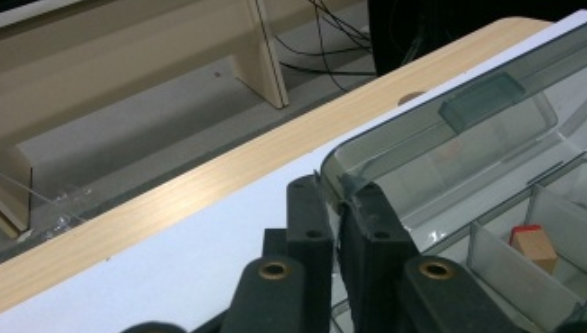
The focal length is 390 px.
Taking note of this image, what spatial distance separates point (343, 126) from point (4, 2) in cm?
111.8

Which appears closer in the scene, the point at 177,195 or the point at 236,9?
the point at 177,195

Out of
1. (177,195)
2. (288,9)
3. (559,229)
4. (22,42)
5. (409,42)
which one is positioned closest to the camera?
(559,229)

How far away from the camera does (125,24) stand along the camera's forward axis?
4.585 feet

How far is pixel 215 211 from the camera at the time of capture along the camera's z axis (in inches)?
13.24

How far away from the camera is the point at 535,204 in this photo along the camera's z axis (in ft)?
0.744

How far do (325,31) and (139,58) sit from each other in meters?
1.256

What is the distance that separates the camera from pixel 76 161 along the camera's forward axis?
188.2cm

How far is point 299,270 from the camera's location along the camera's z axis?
0.071 m

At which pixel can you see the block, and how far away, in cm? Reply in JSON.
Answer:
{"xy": [535, 243], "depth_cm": 19.9}

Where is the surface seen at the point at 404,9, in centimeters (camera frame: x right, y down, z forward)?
(39.4, -55.6, 140.0)

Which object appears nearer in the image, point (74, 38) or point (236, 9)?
point (74, 38)

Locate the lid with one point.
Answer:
(494, 119)

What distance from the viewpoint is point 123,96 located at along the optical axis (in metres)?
1.514

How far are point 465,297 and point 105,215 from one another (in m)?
0.407

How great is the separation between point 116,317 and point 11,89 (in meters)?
1.383

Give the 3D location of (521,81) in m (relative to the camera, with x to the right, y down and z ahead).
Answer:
(0.070, -0.026, 0.119)

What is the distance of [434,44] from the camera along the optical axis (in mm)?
1353

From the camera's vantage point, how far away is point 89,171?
1.784 m
